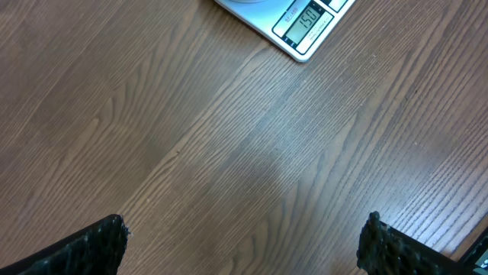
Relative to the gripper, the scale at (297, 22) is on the right.
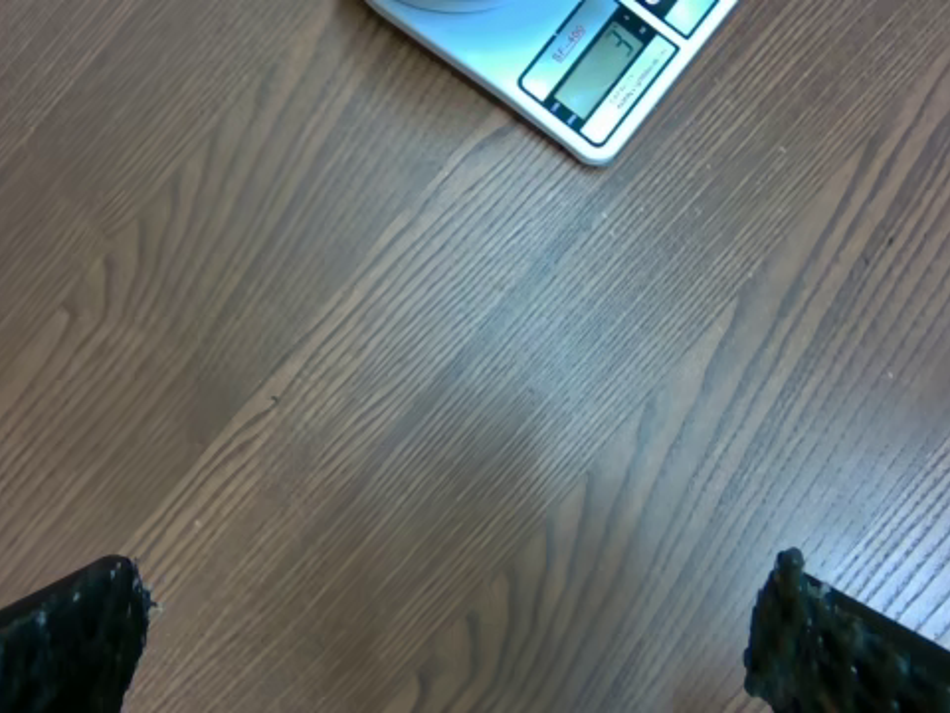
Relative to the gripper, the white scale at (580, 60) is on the right.
